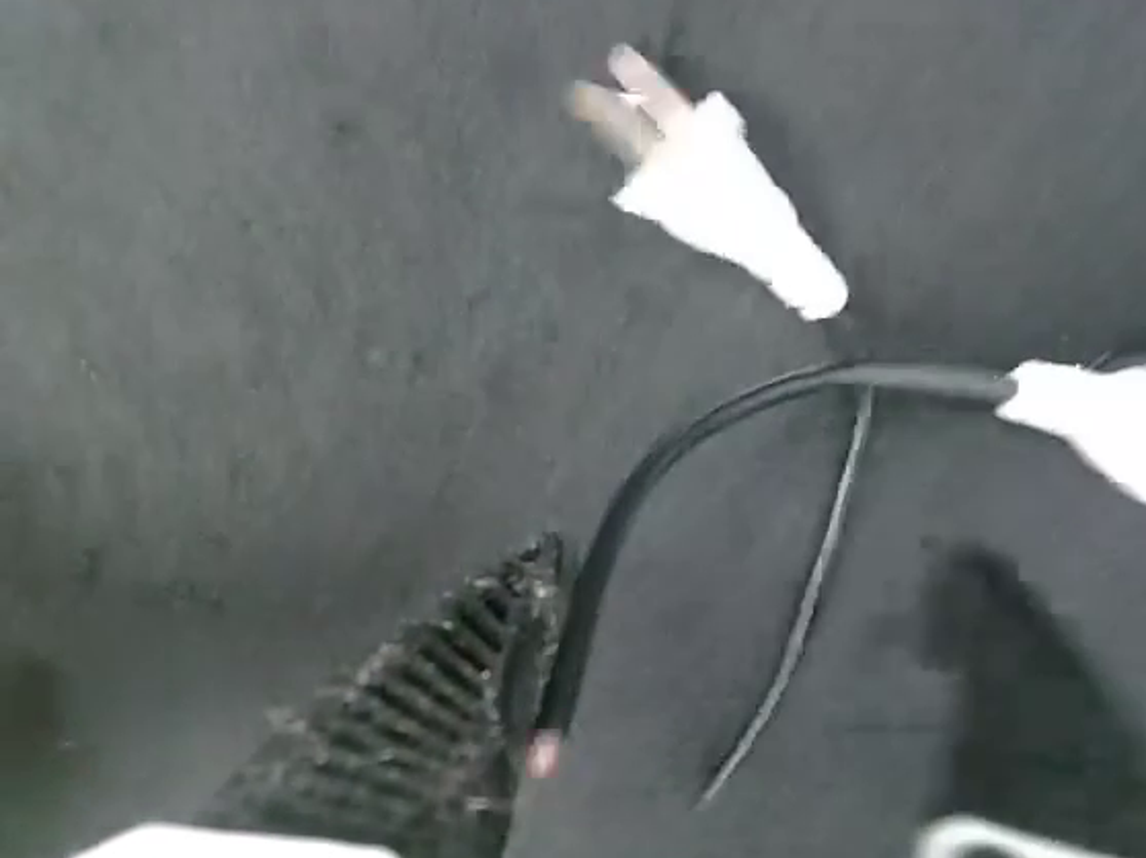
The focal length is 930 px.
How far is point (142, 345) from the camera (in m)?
0.180
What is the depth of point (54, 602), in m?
0.206
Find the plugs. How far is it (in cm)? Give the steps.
Pixel: (723, 191)
Opposite edges: (567, 89), (805, 231)
Size in the image = √((805 − 567)² + (231 − 89)²) = 277 px
Actual size ≈ 4.8 cm
Depth = focal length × actual size ÷ size in the image = 930 × 4.8 ÷ 277 = 16.1 cm
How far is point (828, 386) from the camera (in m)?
0.181
